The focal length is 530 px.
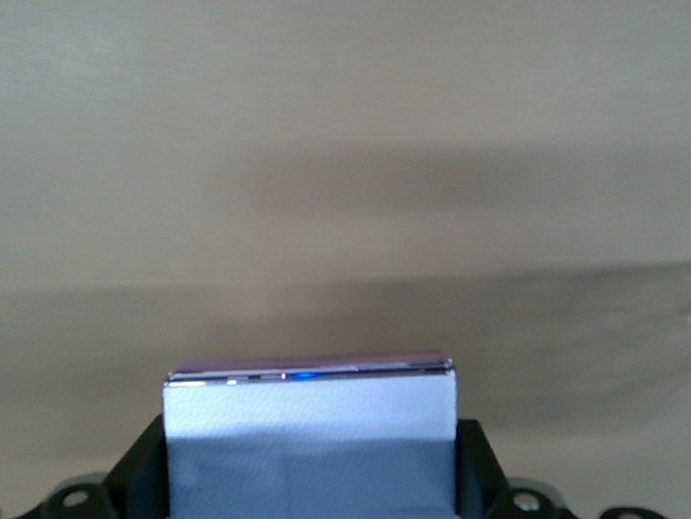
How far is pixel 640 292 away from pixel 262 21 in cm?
24.3

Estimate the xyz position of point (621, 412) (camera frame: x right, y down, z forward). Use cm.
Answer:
(16.3, 9.0, 30.7)

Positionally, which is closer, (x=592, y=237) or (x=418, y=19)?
(x=418, y=19)

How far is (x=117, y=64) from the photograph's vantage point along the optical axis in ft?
0.767

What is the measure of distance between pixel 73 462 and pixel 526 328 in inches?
10.00

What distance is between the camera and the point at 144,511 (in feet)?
0.416

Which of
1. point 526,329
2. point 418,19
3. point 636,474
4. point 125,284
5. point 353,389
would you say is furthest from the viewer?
point 636,474

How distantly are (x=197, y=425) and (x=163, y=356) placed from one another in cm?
14.8

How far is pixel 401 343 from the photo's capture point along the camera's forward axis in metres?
0.282

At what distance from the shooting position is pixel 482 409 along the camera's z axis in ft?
0.977

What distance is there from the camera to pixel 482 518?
4.55 inches

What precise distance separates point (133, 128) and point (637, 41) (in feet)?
0.806

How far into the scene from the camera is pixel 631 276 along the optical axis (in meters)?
0.283

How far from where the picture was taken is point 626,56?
0.825 ft

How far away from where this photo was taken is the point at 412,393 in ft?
0.440

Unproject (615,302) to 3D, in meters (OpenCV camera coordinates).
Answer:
(0.150, 0.024, 0.287)

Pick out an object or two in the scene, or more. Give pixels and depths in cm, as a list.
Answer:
- phone (310,468): 13.7 cm

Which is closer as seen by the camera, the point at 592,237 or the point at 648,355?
the point at 592,237
